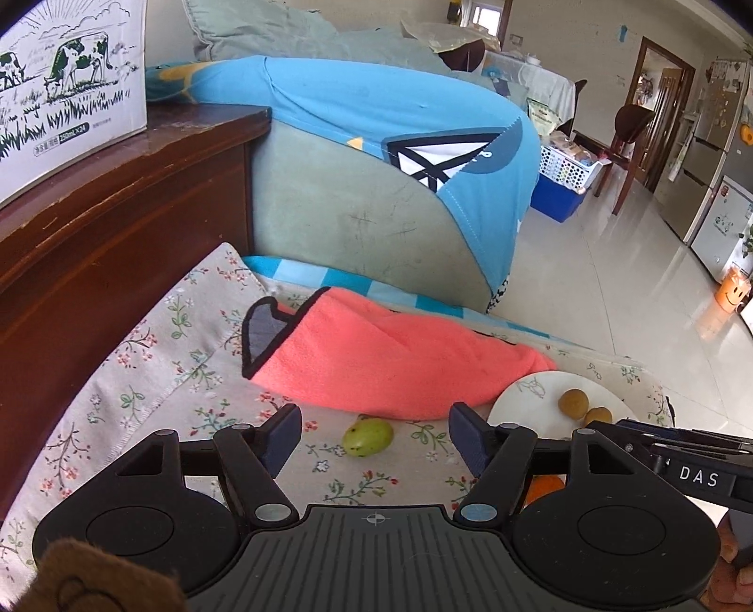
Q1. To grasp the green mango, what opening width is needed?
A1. 1.4 in wide.

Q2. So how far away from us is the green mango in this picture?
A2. It's about 9.5 in away.

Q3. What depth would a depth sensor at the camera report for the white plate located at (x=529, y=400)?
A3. Its depth is about 11.6 in.

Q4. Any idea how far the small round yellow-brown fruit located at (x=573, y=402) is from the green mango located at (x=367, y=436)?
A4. Around 7.6 in, point to point.

